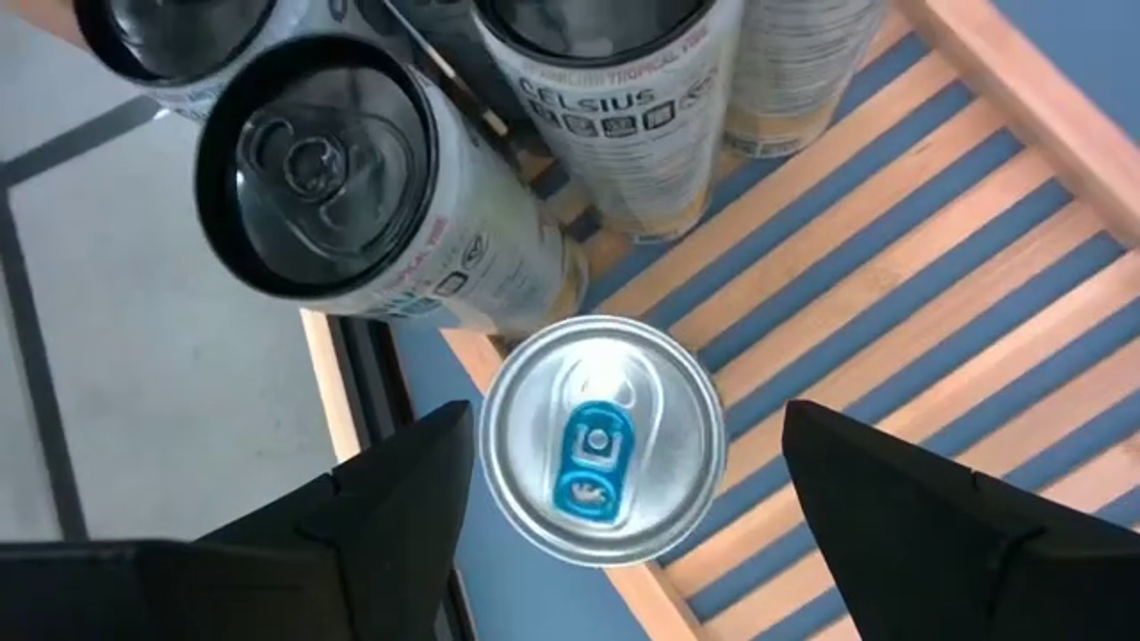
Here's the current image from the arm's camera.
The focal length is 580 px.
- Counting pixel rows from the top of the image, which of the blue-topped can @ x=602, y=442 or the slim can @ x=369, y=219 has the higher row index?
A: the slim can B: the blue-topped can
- B
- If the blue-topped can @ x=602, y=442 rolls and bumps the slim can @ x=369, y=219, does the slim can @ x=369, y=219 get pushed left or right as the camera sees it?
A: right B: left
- B
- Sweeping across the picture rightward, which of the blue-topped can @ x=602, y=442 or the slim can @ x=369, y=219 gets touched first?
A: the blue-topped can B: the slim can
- B
